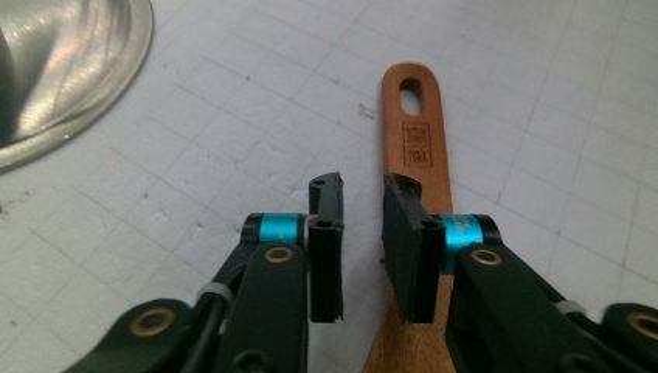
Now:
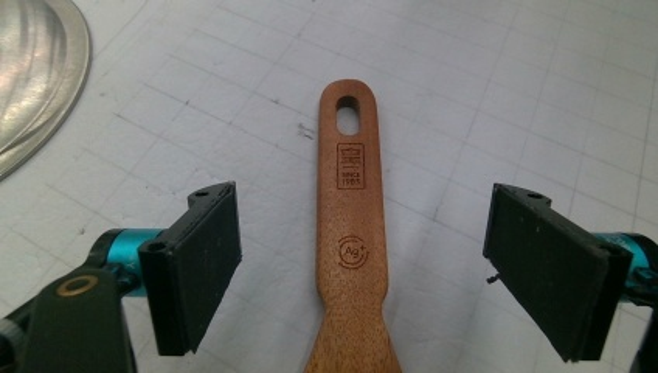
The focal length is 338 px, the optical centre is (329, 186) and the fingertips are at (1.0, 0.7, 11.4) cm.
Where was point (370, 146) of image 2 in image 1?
[435, 127]
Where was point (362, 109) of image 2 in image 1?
[425, 91]
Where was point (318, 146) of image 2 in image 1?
[382, 125]
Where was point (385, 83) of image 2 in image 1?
[444, 69]
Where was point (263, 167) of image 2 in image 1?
[324, 143]
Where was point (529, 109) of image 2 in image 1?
[590, 102]
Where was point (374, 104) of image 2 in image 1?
[437, 87]
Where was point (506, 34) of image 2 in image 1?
[564, 29]
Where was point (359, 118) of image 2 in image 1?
[421, 100]
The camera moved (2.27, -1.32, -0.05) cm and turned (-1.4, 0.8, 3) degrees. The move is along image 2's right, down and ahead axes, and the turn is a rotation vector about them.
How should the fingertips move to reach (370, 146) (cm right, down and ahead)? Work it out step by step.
Match in image 1: (435, 127)
Lens distortion: small
With the camera's turn undone = (435, 127) rotated by (1.4, -0.8, -3) degrees = (427, 113)
Shift in x = 427 - 370 = 57 px
Pixels from centre = 427 - 329 = 98 px
Depth = (focal length · move right - pixels from centre · move ahead) / shift = (338 · 2.27 - 98 · (-0.05)) / 57 = (767.26 - (-4.9)) / 57 = 772.16 / 57 = 13.5 cm
Right of the camera = (x - centre x) · depth / focal length = (370 - 329) · 13.5 / 338 = 1.6 cm
Down from the camera = (y - centre y) · depth / focal length = (146 - 186) · 13.5 / 338 = -1.6 cm
Offset = (right, down, depth) - fingertips = (1.6, -1.6, 13.5) - (1.0, 0.7, 11.4) = (0.6, -2.3, 2.1) cm
If I closed now, would that point be between the fingertips? no
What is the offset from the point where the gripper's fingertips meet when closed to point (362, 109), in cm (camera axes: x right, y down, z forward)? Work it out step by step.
Match in image 1: (425, 91)
Lens distortion: small
With the camera's turn undone = (425, 91) rotated by (1.4, -0.8, -3) degrees = (415, 78)
Shift in x = 415 - 362 = 53 px
Pixels from centre = 415 - 329 = 86 px
Depth = (focal length · move right - pixels from centre · move ahead) / shift = (338 · 2.27 - 86 · (-0.05)) / 53 = (767.26 - (-4.3)) / 53 = 771.56 / 53 = 14.6 cm
Right of the camera = (x - centre x) · depth / focal length = (362 - 329) · 14.6 / 338 = 1.4 cm
Down from the camera = (y - centre y) · depth / focal length = (109 - 186) · 14.6 / 338 = -3.3 cm
Offset = (right, down, depth) - fingertips = (1.4, -3.3, 14.6) - (1.0, 0.7, 11.4) = (0.4, -4.0, 3.2) cm
If I closed now, would that point be between the fingertips? no
